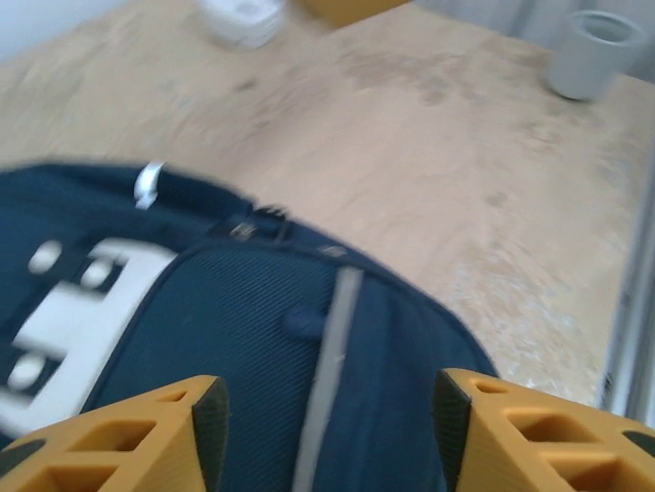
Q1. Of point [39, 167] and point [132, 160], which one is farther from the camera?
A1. Point [132, 160] sits farther back.

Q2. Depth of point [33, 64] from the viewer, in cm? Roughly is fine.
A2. The depth is 48 centimetres.

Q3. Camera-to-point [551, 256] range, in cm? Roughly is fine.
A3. I'd estimate 35 centimetres.

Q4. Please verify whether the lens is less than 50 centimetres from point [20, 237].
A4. Yes.

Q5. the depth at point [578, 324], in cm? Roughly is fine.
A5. Estimated at 31 centimetres.

